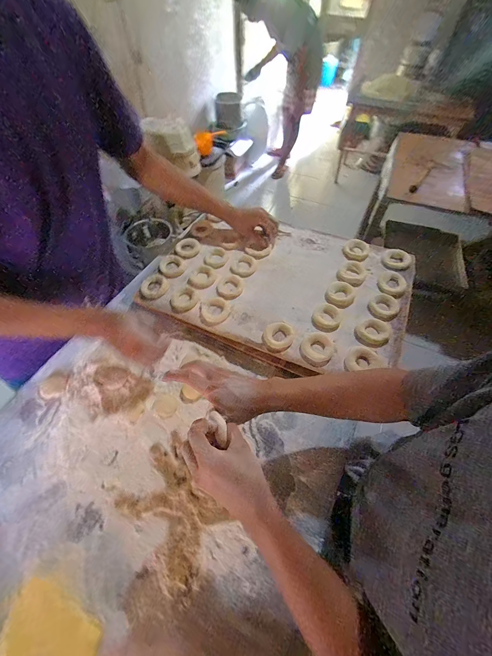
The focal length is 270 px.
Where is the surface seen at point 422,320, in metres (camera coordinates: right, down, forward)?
(0.389, -0.016, 0.602)

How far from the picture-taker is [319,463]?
1.606 feet

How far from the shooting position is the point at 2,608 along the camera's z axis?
38.8 cm

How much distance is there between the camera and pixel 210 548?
425 millimetres

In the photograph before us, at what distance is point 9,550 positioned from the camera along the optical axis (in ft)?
1.406

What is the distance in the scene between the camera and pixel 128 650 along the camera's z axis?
0.370m

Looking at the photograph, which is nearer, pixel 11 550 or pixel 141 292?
pixel 11 550

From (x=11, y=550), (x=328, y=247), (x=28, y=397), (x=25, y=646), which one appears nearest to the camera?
(x=25, y=646)

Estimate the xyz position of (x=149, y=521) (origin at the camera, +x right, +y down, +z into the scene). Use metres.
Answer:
(-0.156, 0.314, 0.443)

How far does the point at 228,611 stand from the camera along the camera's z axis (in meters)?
0.389

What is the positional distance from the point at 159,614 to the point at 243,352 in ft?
1.410

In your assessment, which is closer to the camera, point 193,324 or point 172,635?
point 172,635

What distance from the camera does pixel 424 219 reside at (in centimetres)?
151.0

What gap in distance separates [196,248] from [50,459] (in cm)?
56.2

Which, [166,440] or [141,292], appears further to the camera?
[141,292]

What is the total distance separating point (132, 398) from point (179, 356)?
0.126 metres

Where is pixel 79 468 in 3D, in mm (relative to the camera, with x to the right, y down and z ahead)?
(-299, 252, 491)

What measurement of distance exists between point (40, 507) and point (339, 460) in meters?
0.522

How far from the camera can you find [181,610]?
15.35 inches

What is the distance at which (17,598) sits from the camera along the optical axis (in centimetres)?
39.5

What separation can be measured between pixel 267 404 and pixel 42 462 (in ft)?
1.425

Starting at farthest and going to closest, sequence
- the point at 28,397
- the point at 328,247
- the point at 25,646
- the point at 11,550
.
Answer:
the point at 328,247
the point at 28,397
the point at 11,550
the point at 25,646

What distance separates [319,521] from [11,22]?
93.3 cm
